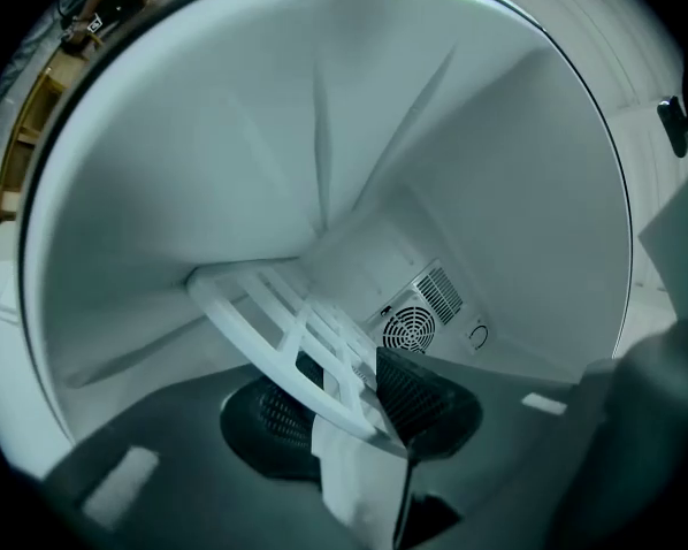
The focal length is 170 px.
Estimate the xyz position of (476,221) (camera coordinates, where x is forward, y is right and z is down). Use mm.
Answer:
(162, 150, -60)

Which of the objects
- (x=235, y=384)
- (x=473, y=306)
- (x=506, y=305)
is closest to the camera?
(x=235, y=384)

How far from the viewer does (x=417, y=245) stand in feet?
0.728

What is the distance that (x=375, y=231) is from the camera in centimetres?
21.4

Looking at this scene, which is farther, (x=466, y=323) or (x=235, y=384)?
(x=466, y=323)

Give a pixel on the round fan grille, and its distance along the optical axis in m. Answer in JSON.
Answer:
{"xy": [413, 326], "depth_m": 0.221}

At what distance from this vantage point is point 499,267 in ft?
0.566

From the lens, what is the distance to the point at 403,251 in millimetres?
221

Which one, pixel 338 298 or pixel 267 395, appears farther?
pixel 338 298

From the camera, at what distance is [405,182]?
0.672 feet

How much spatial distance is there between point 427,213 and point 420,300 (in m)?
0.121

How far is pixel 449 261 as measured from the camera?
230mm

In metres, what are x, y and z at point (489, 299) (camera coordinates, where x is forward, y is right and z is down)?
(0.227, 0.231, 0.041)

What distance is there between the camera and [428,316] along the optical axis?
226 mm

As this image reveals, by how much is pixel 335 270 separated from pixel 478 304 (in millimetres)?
240

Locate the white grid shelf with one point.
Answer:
(258, 340)

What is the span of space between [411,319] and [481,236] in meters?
0.138

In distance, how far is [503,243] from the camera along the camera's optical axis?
14.8 centimetres

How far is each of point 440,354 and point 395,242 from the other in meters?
0.196
